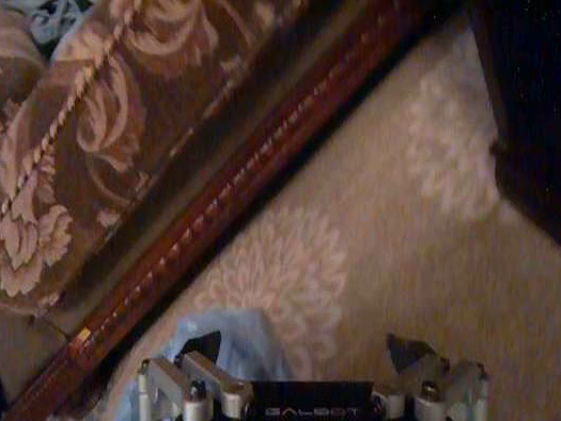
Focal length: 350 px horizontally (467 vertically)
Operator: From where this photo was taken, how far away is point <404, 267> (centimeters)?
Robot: 53.3cm.
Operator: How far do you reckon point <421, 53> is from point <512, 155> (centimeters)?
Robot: 40.3cm.
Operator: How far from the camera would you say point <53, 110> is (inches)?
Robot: 23.0in.
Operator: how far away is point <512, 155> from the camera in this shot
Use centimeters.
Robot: 42.7cm.
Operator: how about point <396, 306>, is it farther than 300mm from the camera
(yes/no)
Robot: Yes.
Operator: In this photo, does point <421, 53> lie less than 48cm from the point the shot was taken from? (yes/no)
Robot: No.
